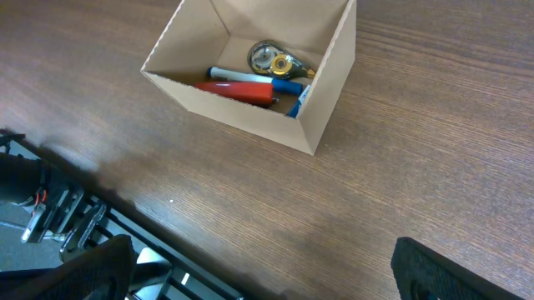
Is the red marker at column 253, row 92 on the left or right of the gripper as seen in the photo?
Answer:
Left.
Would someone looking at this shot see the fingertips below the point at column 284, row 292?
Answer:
Nope.
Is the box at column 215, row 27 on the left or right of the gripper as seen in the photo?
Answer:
Left.
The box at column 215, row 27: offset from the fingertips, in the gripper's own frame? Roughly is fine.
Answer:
Left: 7 cm, up: 7 cm, forward: 33 cm.
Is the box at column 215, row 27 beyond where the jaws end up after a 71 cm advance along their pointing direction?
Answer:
Nope.
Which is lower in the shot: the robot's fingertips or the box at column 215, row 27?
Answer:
The robot's fingertips.
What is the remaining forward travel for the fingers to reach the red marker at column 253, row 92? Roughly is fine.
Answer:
25 cm.
